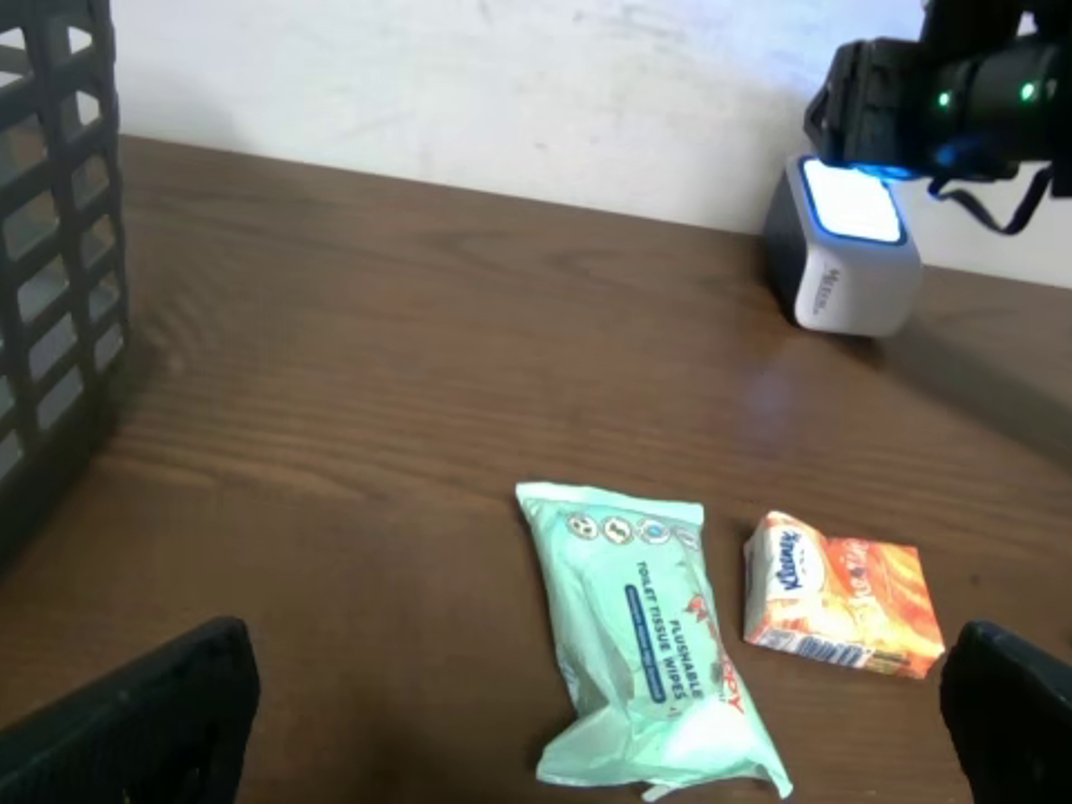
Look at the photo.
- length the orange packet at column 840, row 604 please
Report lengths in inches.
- around 3.0 inches
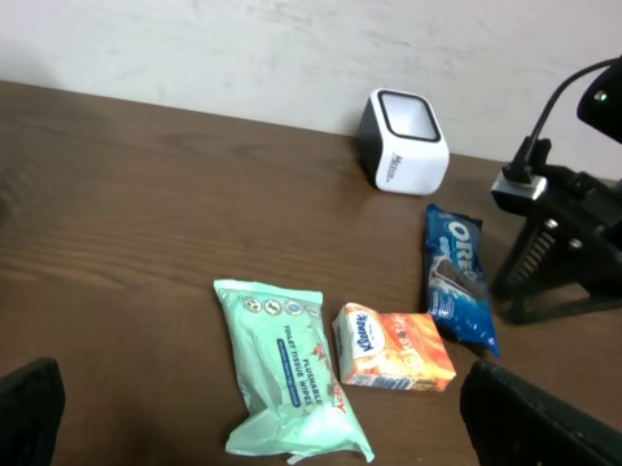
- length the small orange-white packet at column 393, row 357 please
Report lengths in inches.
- around 2.9 inches
